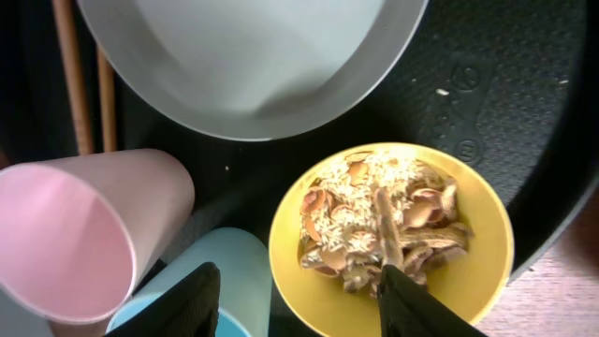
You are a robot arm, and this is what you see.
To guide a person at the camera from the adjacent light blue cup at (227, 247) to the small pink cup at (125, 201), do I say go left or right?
left
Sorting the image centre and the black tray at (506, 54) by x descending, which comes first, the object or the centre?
the object
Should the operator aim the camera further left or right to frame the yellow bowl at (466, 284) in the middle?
right
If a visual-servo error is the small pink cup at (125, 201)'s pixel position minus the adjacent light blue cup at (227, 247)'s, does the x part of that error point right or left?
left
